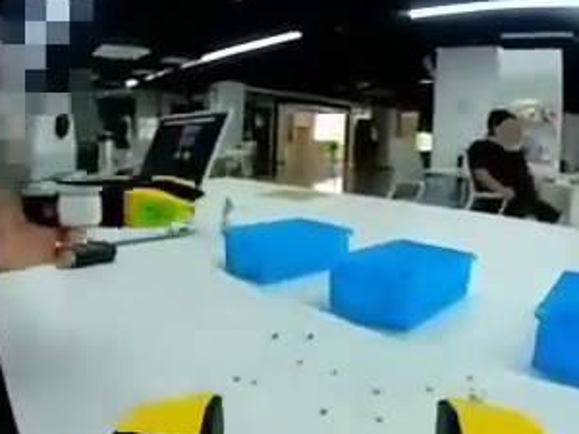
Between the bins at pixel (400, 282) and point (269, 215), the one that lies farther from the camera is point (269, 215).
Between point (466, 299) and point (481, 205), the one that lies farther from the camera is point (481, 205).
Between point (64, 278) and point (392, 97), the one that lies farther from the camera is point (392, 97).
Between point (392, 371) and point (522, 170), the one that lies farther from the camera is point (522, 170).
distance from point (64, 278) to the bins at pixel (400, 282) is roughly 43.8 centimetres
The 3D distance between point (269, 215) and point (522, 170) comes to 228.8 centimetres.
